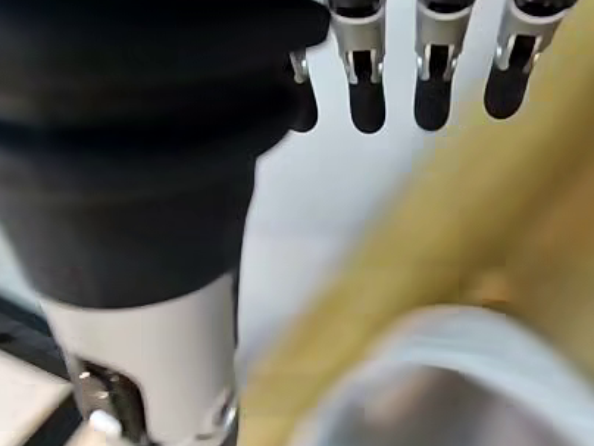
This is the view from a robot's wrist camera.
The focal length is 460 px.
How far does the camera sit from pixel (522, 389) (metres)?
0.179 metres.
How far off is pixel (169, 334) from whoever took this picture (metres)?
0.064 metres.
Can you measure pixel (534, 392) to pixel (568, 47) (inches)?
5.5 inches.
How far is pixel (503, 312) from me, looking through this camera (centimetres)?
20.2 centimetres.
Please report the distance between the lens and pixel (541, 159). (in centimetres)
19.2 centimetres.
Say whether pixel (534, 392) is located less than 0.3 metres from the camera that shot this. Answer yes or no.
Yes.
